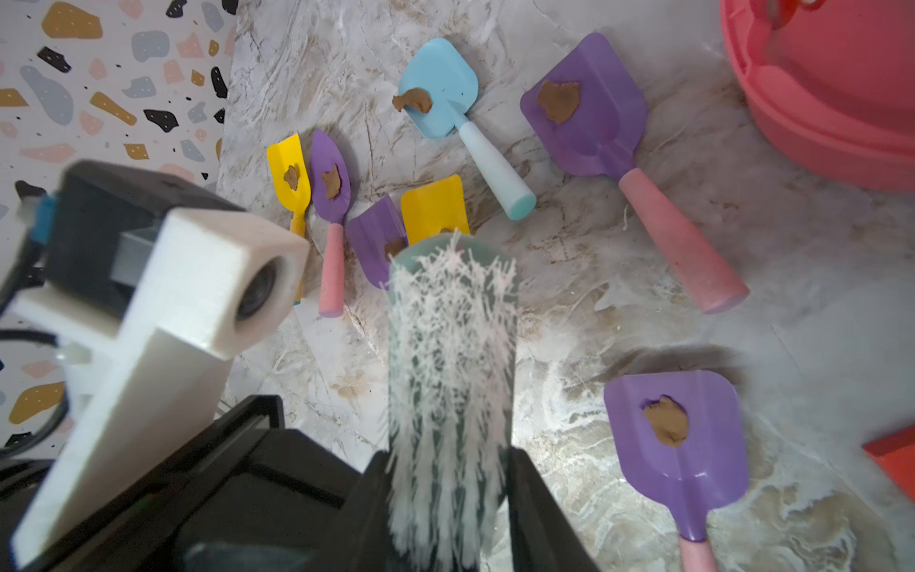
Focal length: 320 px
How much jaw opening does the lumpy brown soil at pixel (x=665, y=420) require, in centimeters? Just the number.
2.2
